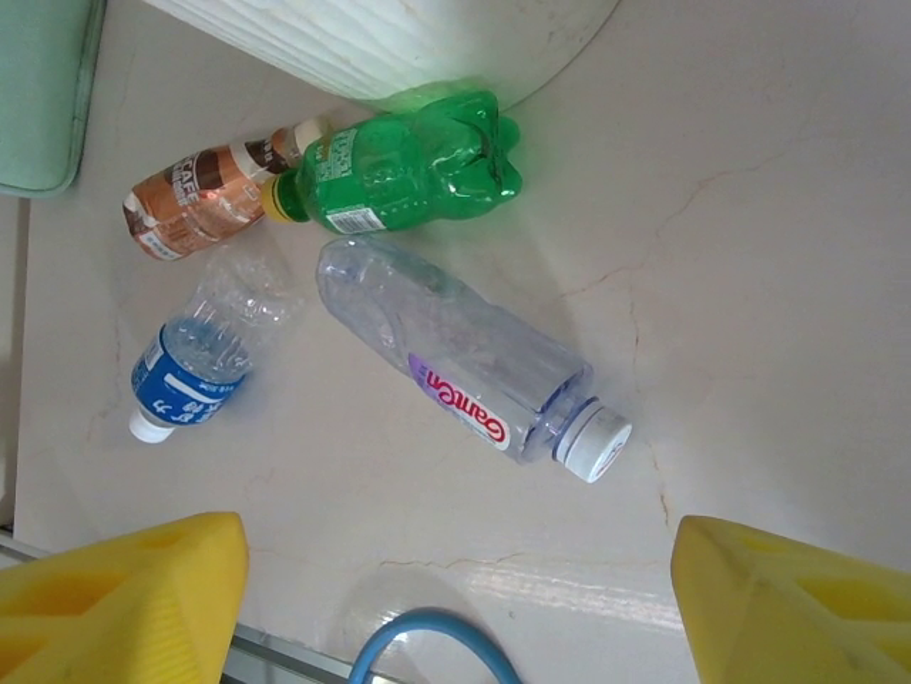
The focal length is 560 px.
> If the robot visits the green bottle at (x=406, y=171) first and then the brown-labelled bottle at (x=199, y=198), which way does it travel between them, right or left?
Left.
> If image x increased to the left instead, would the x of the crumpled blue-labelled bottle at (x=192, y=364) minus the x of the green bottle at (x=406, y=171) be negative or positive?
Positive.
